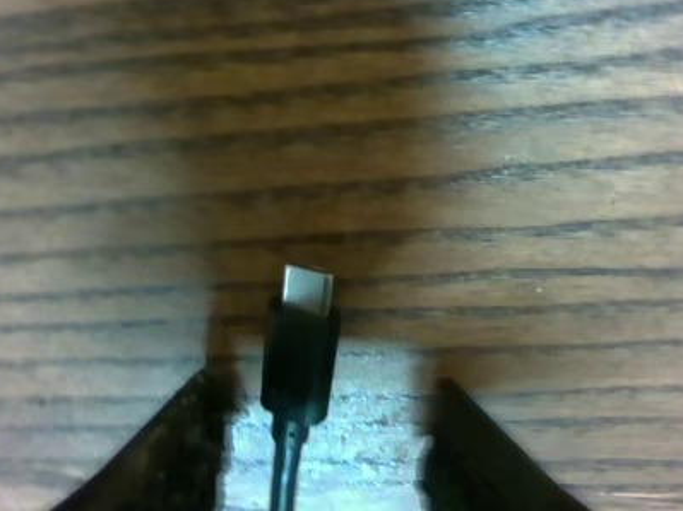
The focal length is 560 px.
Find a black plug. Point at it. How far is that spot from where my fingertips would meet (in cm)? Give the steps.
Where the fingertips would meet: pixel (334, 404), depth ≈ 9.5 cm
Black plug: pixel (303, 323), depth ≈ 9.1 cm
Forward = object depth − fingertip depth = 9.1 − 9.5 = -0.4 cm
Right of the fingertips ≈ -0.5 cm
Down from the fingertips ≈ -1.5 cm
Straight-line distance = √(forward² + right² + down²) = √((-0.4)² + (-0.5)² + (-1.5)²) = 1.6 cm
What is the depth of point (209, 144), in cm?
8.7
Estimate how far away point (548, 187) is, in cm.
8.8
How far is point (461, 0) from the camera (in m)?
0.08
